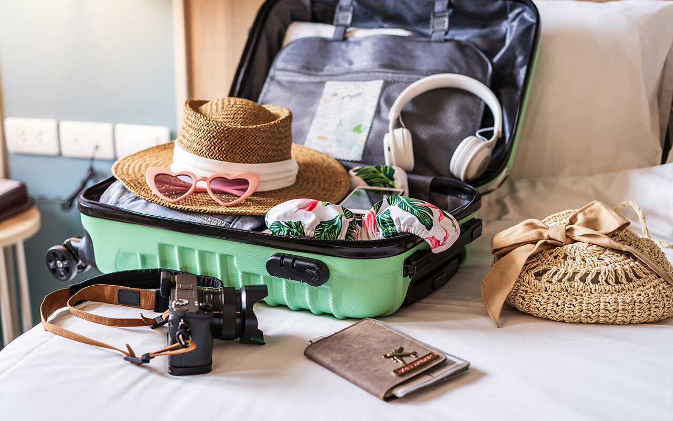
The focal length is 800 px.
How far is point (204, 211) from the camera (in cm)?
99.4
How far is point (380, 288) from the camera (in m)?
0.92
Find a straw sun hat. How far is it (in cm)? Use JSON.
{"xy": [235, 154], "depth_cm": 102.0}
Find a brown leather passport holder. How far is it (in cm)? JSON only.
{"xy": [374, 356], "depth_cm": 85.8}
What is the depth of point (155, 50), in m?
1.59
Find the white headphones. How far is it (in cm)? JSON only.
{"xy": [469, 146], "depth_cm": 113.8}
